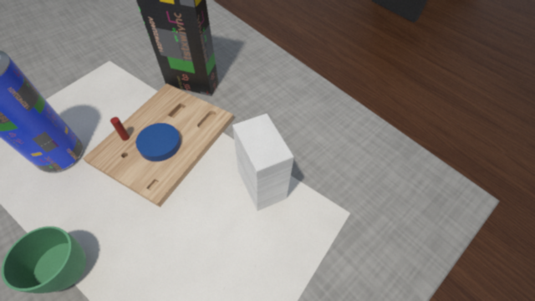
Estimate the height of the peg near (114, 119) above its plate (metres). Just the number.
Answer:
0.033
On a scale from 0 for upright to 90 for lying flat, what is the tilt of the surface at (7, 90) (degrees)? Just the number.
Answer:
0
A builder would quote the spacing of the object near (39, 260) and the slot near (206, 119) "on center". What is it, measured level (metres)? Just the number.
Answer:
0.213
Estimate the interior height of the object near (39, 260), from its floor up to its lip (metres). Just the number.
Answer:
0.032
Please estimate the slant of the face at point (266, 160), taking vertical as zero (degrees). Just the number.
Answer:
90
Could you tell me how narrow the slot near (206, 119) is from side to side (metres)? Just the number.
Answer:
0.011
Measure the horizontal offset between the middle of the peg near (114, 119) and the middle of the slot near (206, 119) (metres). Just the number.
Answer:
0.099
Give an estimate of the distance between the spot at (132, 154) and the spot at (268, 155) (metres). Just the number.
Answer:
0.181
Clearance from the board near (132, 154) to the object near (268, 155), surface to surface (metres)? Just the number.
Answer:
0.048
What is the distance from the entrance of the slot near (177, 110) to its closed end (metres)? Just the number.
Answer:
0.008
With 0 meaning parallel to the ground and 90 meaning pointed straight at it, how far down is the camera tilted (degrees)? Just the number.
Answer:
56
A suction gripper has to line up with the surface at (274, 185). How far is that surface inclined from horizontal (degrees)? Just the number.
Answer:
90
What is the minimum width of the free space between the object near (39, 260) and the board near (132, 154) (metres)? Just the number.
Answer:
0.068
